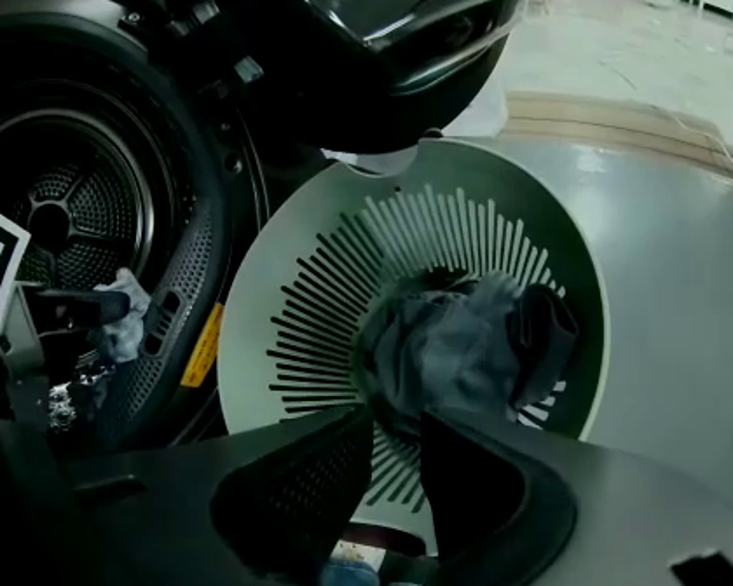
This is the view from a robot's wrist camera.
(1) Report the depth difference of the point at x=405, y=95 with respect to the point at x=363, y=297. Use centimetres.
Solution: -20.0
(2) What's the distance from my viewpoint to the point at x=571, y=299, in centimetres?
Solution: 16.7
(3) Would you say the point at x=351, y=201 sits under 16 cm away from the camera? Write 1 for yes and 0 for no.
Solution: 0
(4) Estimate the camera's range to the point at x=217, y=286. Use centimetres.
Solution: 28.0
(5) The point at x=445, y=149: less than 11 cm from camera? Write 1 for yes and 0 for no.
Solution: 0
